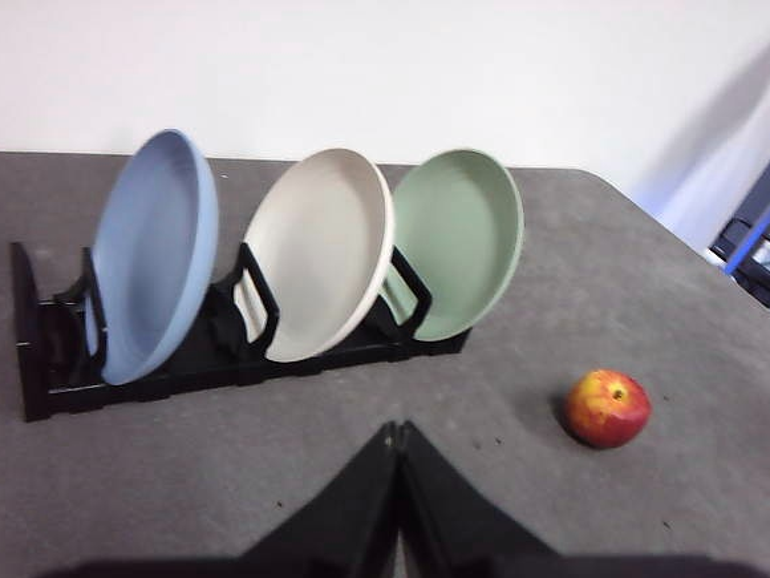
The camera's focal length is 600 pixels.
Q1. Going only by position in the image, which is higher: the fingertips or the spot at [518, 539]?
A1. the fingertips

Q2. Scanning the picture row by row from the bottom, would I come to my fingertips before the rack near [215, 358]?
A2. yes

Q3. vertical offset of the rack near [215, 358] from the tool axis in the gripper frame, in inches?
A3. down by 5.9

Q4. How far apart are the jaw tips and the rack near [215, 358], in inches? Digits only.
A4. 17.3

